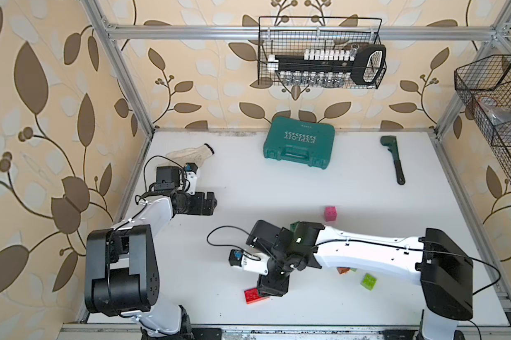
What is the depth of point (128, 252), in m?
0.506
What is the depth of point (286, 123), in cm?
122.4
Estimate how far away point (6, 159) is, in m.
0.622
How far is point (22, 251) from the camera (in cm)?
66.5
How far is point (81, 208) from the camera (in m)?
0.856
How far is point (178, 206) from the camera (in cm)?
71.2
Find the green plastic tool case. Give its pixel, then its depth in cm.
(302, 141), 112.9 cm
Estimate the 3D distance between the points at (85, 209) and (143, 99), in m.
0.469
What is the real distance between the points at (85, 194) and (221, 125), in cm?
54.4
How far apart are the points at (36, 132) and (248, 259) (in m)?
0.564
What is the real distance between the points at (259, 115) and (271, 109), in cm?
5.5
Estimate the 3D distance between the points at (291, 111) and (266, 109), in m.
0.097
